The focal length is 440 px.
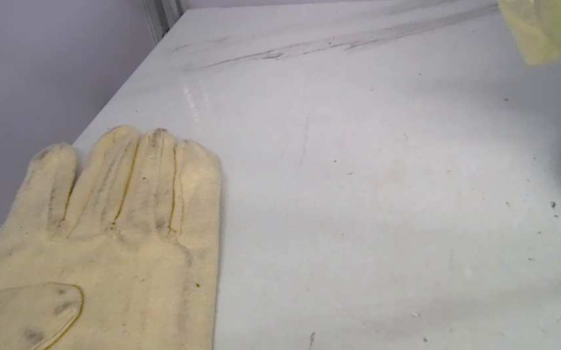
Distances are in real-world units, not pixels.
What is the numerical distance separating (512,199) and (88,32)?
14.14 inches

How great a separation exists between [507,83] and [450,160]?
79mm

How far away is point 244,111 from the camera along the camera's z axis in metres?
0.32

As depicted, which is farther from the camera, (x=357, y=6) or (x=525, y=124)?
(x=357, y=6)

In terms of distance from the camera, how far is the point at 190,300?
19.3cm

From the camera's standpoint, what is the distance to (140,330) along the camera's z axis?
0.19 m

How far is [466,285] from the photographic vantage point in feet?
0.61

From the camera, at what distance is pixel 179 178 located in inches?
9.84

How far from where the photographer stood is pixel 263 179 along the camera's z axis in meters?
0.26

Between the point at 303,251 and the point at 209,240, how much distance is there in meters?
0.05

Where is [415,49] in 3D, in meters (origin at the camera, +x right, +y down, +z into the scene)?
(0.097, -0.083, 0.342)

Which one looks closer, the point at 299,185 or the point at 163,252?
the point at 163,252

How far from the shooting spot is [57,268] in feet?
0.72

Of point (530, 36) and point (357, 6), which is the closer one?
point (530, 36)

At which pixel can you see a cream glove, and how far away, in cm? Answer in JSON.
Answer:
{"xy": [79, 345], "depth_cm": 18.7}

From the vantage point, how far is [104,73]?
1.370 ft

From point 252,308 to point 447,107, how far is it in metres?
0.17

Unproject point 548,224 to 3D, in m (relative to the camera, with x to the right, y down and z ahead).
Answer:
(0.119, 0.022, 0.205)
